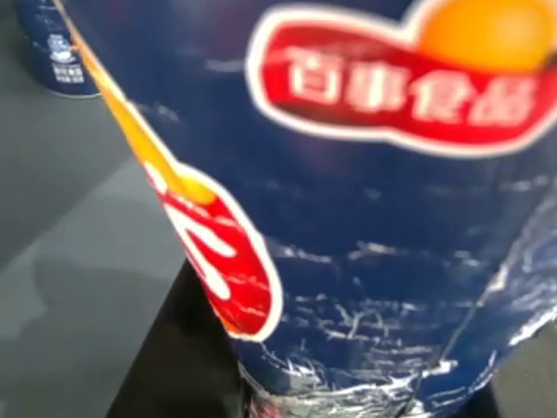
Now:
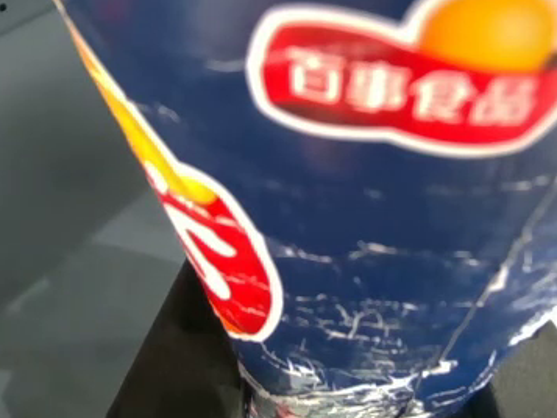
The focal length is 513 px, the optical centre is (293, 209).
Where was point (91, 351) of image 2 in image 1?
[47, 356]
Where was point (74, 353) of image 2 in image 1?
[30, 358]
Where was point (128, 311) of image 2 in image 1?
[84, 313]
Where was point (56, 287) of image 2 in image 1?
[11, 295]
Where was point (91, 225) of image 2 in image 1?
[44, 232]
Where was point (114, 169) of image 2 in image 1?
[67, 175]
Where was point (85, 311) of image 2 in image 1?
[40, 316]
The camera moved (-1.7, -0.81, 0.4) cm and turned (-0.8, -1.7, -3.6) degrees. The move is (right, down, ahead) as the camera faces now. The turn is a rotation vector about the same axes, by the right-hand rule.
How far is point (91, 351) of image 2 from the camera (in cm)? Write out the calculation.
In image 1: (47, 356)
Lens distortion: small
Without the rotation = (47, 356) rotated by (0.8, 1.7, 3.6) degrees = (58, 331)
Parallax in x = 58 - 91 = -33 px
Pixels from centre = 58 - 293 = -235 px
Depth = (focal length · move right - pixels from centre · move ahead) / parallax = (513 · (-1.7) - (-235) · 0.4) / (-33) = (-872.1 - (-94)) / (-33) = -778.1 / (-33) = 23.6 cm
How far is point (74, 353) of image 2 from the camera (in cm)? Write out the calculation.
In image 1: (30, 358)
Lens distortion: small
Without the rotation = (30, 358) rotated by (0.8, 1.7, 3.6) degrees = (41, 332)
Parallax in x = 41 - 74 = -33 px
Pixels from centre = 41 - 293 = -252 px
Depth = (focal length · move right - pixels from centre · move ahead) / parallax = (513 · (-1.7) - (-252) · 0.4) / (-33) = (-872.1 - (-100.8)) / (-33) = -771.3 / (-33) = 23.4 cm
